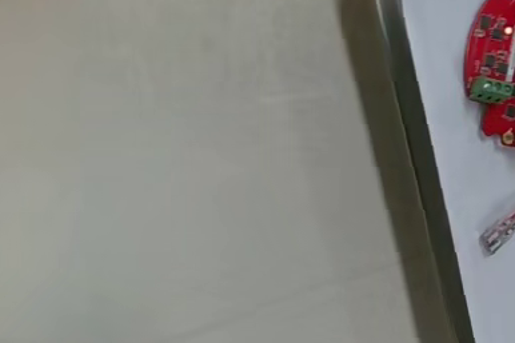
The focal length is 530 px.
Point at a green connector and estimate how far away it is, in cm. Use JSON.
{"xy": [487, 90], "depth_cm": 26.3}
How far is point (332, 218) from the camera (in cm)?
26.8
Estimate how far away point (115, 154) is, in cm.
23.5
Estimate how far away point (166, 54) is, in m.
0.233
